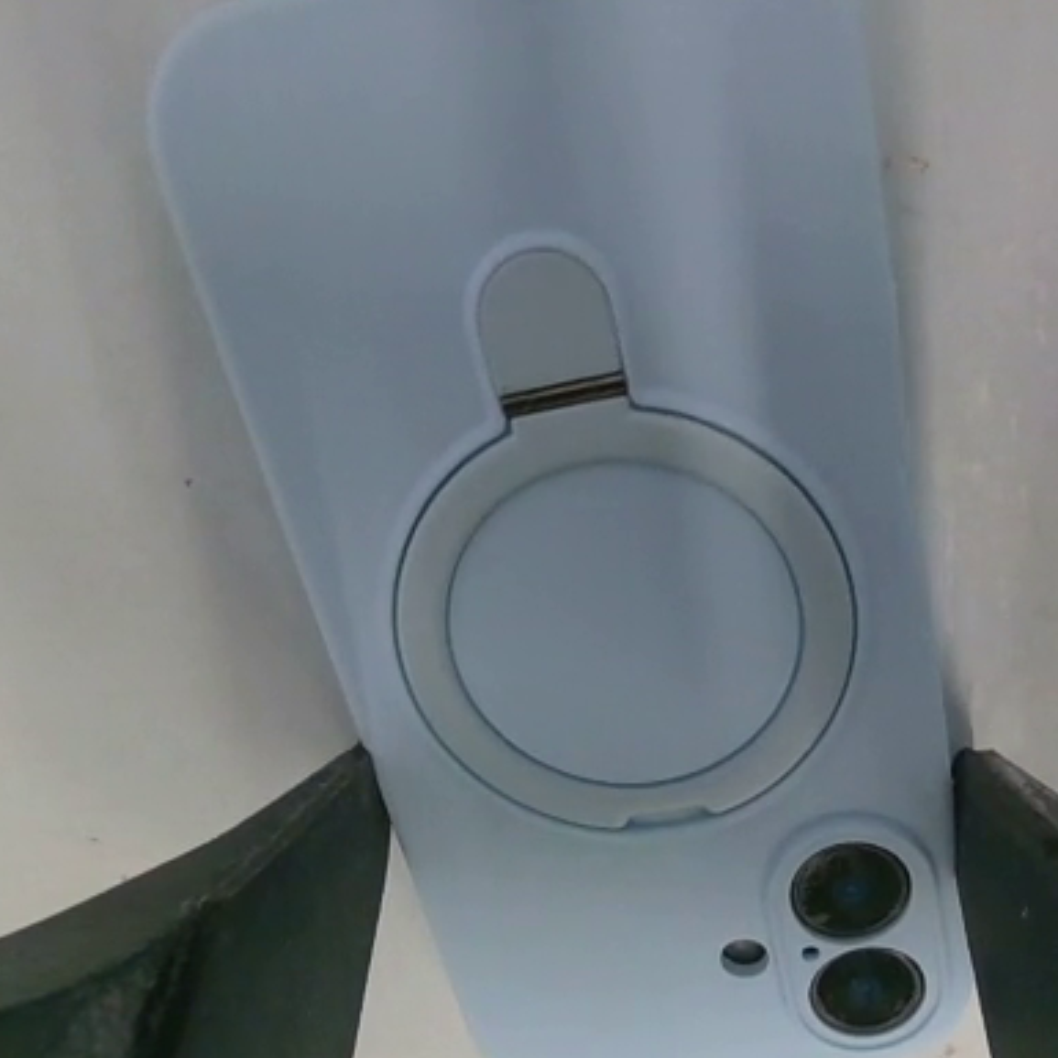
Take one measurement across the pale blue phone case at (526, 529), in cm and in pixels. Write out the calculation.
True span ≈ 7.4 cm
Edge pixels: (297, 557), (911, 484)
Apparent span = √((911 − 297)² + (557 − 484)²) = 618 px
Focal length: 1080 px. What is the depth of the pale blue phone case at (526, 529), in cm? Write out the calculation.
Depth = focal length × true span ÷ apparent span = 1080 × 7.4 ÷ 618 = 12.9 cm
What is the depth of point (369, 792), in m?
0.135
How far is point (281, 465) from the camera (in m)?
0.125
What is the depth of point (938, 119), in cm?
11.7
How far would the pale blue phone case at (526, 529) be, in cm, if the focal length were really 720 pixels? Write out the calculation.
Depth = focal length × true span ÷ apparent span = 720 × 7.4 ÷ 618 = 8.6 cm
